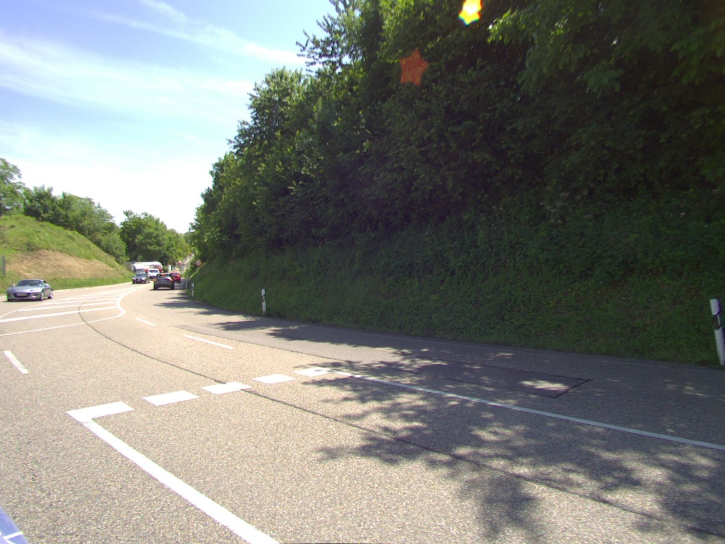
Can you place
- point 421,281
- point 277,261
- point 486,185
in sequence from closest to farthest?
1. point 421,281
2. point 486,185
3. point 277,261

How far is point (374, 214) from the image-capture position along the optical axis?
18046 mm

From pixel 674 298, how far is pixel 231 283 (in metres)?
21.5

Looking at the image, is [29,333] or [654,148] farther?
[654,148]

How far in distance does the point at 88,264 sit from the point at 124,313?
47.7m

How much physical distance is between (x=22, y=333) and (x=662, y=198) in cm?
1556

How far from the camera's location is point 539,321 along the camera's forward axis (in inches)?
414

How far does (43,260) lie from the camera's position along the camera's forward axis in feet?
138

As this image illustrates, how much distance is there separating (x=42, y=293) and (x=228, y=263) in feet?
36.3

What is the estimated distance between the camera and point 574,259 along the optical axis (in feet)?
37.0

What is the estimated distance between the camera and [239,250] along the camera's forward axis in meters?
30.6

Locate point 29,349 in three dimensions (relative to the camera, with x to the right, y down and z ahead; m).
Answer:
(-6.21, 1.41, 8.06)

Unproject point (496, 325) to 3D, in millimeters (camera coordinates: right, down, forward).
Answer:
(3080, 1201, 10610)

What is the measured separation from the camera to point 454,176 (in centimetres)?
1386

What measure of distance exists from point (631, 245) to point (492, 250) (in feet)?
10.5

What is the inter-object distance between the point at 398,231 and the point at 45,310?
44.7ft

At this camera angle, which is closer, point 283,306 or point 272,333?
point 272,333

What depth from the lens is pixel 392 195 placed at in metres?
17.6

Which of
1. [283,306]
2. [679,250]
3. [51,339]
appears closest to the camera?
[51,339]

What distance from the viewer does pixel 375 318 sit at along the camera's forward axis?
13309 millimetres

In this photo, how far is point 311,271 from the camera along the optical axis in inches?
729

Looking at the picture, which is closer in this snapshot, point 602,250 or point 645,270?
point 645,270

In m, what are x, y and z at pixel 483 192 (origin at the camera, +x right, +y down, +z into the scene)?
(3.71, -2.39, 14.23)
